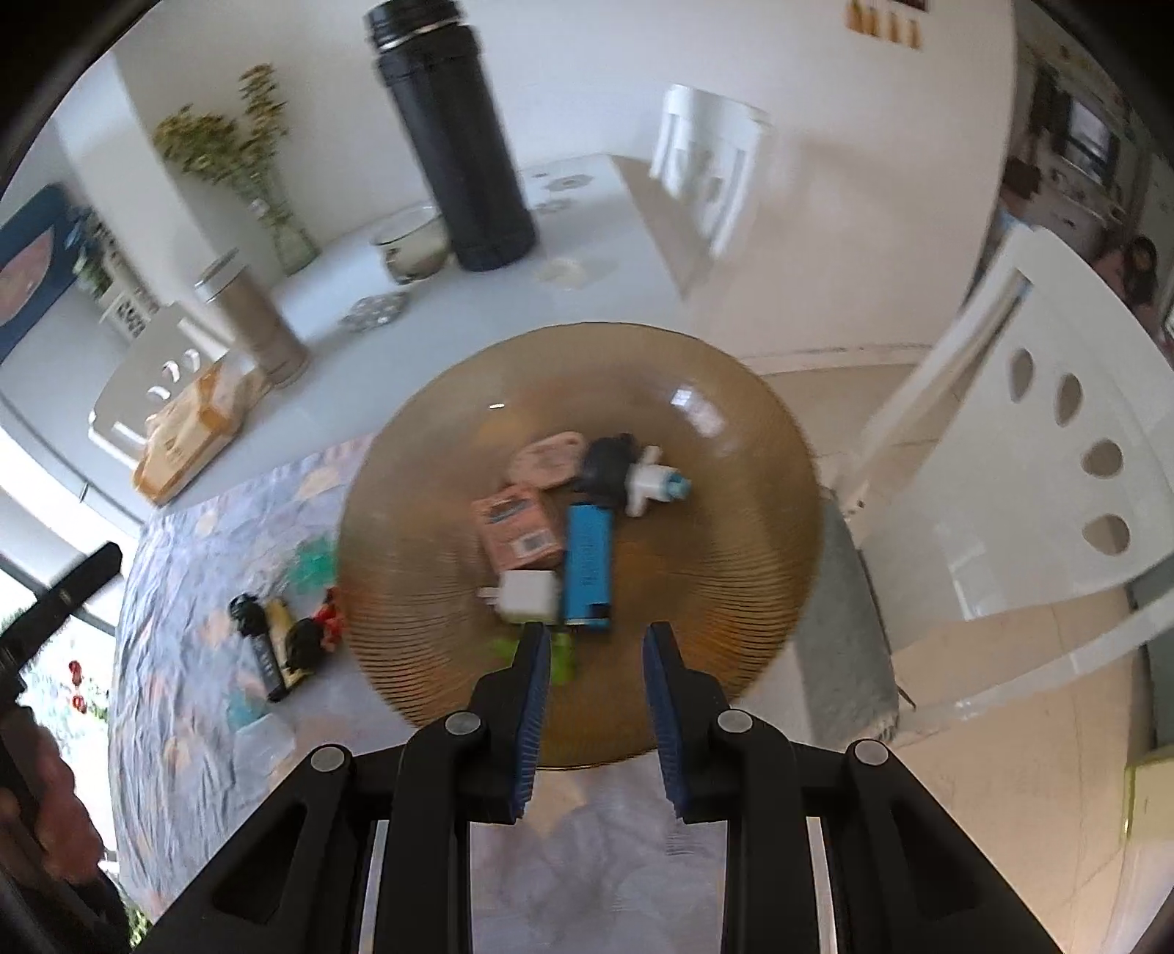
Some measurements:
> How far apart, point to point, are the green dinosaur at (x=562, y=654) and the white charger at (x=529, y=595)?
0.038 m
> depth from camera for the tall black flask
0.349 m
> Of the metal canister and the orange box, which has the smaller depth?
The orange box
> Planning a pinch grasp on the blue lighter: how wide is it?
0.028 m
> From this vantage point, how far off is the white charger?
0.248 m
